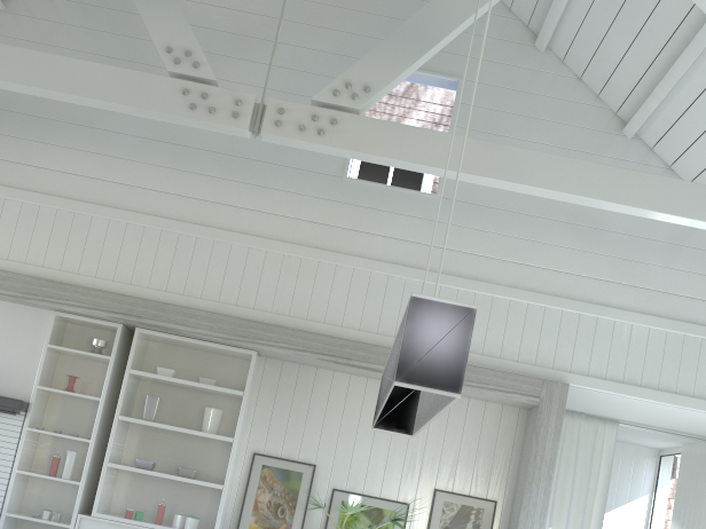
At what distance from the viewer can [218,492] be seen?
782 centimetres

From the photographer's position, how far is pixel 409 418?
189 inches

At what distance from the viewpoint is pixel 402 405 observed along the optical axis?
481cm

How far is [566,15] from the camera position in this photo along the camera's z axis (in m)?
7.63

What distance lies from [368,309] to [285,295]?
64 centimetres

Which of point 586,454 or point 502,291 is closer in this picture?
point 502,291

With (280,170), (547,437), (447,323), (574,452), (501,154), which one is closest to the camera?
(447,323)

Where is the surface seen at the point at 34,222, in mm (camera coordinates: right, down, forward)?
(-2426, -313, 7797)

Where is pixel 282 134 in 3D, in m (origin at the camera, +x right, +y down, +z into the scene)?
(-0.38, -0.70, 5.56)

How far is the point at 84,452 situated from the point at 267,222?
229 centimetres

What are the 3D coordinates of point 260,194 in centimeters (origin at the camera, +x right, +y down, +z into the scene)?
(-71, -54, 787)

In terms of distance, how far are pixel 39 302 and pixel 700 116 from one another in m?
4.97

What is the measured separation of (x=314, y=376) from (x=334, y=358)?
466 millimetres

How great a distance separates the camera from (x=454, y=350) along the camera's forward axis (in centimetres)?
296

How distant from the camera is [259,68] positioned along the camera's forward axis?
811 cm

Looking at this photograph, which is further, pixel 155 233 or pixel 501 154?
pixel 155 233

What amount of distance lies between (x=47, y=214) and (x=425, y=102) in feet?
17.3

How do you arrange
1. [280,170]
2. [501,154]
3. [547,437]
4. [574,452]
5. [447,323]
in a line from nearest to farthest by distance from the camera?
1. [447,323]
2. [501,154]
3. [547,437]
4. [280,170]
5. [574,452]

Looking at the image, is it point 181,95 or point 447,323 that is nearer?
point 447,323

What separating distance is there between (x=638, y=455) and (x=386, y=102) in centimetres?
483

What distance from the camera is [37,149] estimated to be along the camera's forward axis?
792 centimetres

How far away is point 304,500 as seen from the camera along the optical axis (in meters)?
7.65

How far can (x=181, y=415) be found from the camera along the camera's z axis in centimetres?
796
